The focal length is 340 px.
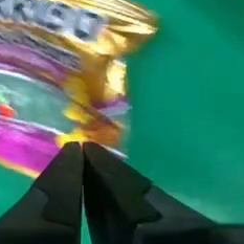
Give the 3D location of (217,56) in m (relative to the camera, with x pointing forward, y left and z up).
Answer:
(0.108, -0.028, 0.020)

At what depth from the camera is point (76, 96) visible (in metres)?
0.111

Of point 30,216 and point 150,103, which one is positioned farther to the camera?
point 150,103

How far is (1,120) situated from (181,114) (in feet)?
0.202

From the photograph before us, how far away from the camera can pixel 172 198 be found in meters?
0.074

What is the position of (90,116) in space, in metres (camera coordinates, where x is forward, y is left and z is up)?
(0.113, 0.011, 0.002)

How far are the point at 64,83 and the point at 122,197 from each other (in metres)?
0.051

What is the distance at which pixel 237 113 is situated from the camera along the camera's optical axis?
112mm

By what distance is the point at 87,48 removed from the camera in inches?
4.08

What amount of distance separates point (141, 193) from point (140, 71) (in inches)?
1.92

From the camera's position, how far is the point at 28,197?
0.224 ft

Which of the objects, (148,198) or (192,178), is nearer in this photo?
(148,198)

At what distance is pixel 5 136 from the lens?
0.391 feet

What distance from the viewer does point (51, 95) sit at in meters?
0.112

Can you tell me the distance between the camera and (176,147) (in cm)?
11.7
